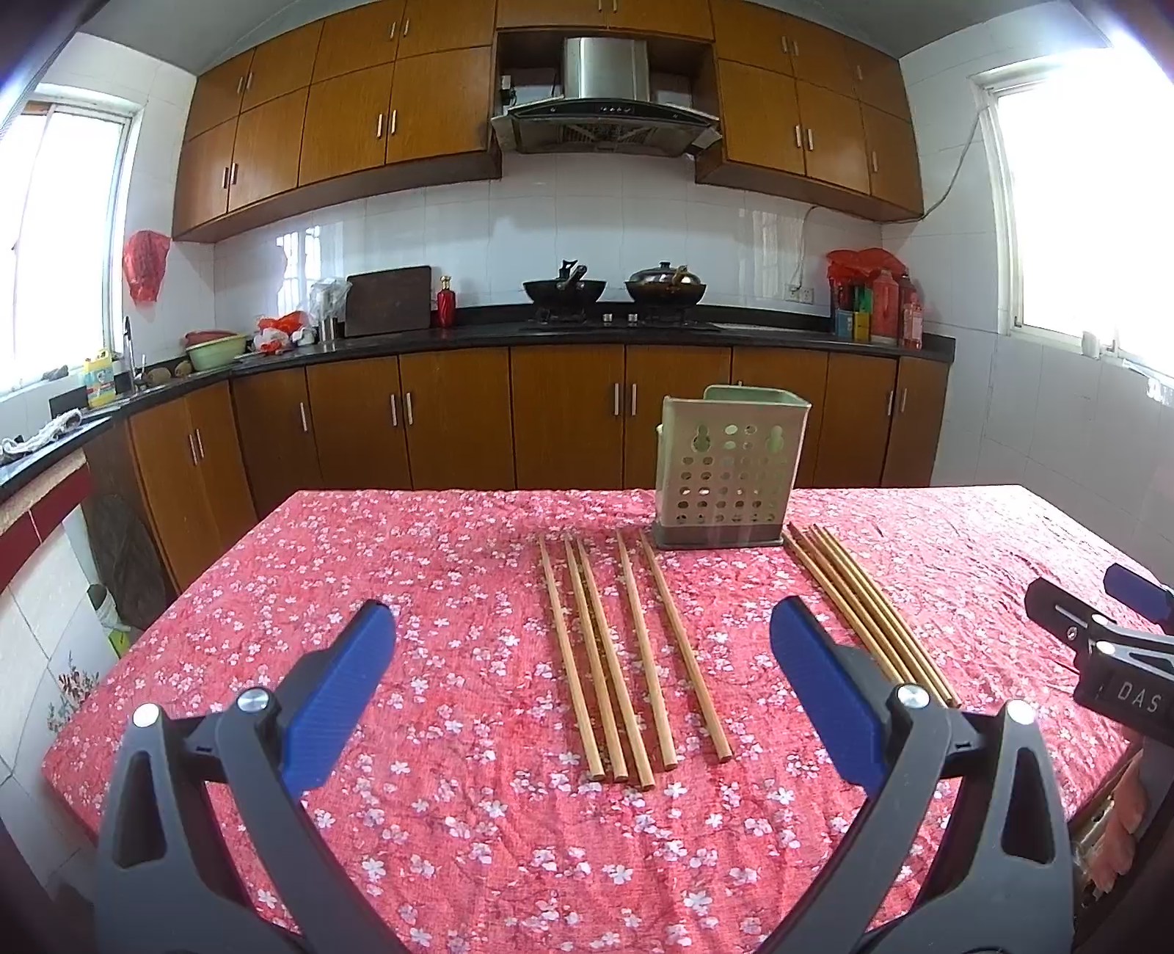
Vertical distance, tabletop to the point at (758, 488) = 62 mm
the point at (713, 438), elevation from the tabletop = 111 mm
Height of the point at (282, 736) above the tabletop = 152 mm
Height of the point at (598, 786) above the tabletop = 0 mm
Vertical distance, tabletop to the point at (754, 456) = 94 mm
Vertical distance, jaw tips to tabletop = 136 mm
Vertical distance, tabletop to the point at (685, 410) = 135 mm
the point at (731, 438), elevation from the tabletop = 111 mm
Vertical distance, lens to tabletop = 217 mm
